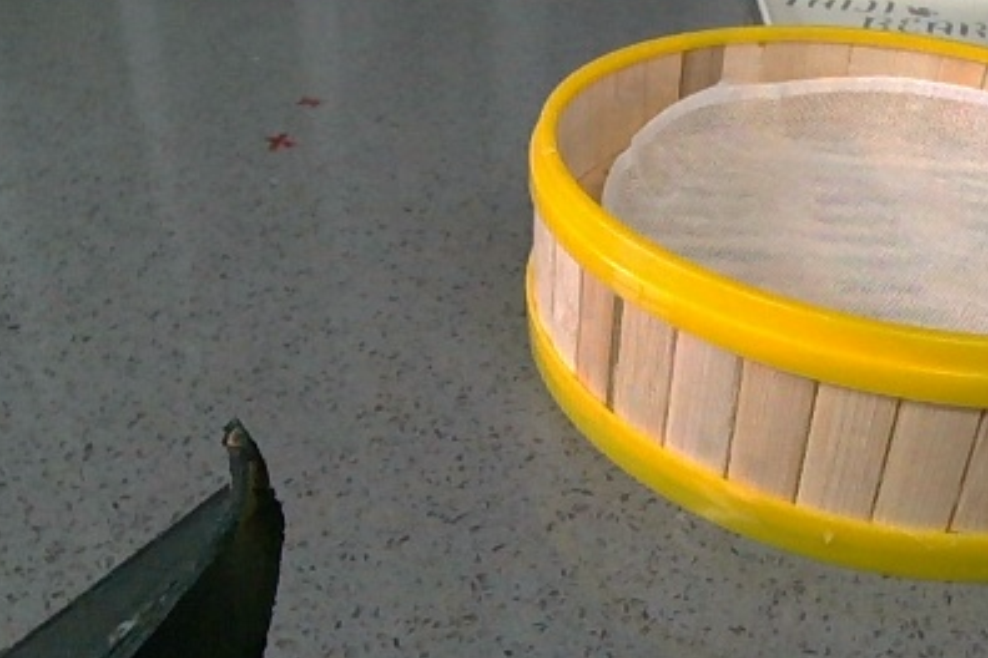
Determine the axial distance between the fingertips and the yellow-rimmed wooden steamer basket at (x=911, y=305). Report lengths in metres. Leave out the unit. 0.171
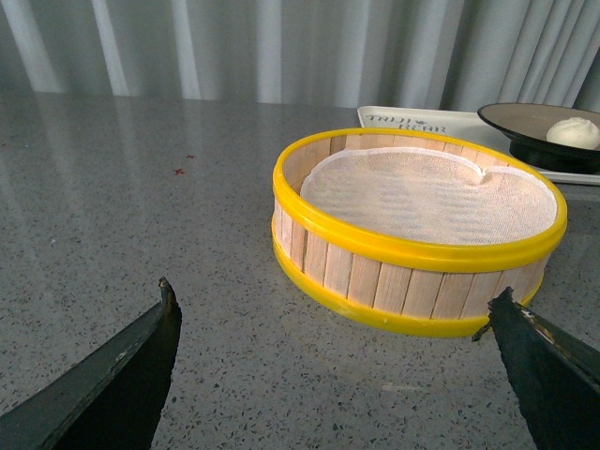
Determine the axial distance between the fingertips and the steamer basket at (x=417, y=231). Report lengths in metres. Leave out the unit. 0.174
